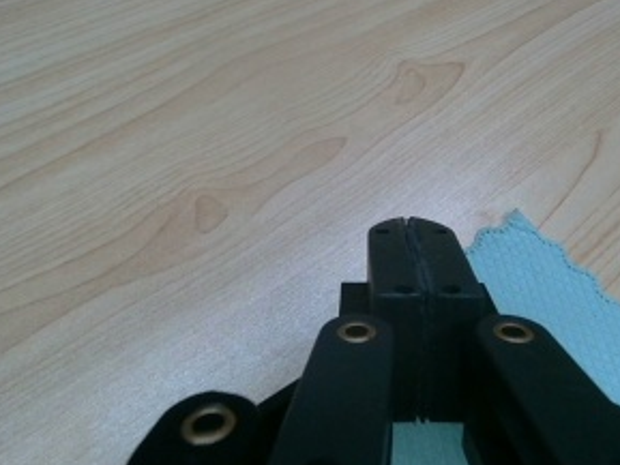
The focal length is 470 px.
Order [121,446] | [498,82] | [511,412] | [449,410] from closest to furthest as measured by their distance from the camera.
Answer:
[511,412]
[449,410]
[121,446]
[498,82]

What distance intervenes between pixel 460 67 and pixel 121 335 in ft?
0.55

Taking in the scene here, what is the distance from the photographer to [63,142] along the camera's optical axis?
18.8cm

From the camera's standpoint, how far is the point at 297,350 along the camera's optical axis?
0.14 m

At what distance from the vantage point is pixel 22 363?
5.77 inches

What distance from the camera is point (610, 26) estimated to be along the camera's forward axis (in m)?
0.21

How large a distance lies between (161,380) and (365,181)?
9.4 cm

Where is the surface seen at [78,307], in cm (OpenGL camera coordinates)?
(-7.2, -2.4, -15.4)

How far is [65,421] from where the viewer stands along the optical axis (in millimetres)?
138

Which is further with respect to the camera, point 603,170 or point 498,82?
point 498,82

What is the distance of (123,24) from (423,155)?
15.1 centimetres

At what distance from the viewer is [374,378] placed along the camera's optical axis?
64mm

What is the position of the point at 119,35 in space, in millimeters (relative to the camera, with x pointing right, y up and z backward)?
(-85, 88, -218)

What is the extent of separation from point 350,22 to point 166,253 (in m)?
0.14

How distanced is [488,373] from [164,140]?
155mm

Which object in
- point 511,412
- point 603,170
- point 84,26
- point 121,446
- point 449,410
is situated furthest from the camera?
point 84,26

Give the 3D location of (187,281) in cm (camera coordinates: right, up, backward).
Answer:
(-3.9, -1.6, -15.6)

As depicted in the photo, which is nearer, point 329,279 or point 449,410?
point 449,410

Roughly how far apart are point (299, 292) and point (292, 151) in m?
0.06

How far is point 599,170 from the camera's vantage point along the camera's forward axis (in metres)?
0.17

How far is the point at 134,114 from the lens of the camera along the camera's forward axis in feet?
0.64

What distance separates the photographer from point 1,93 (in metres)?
0.20
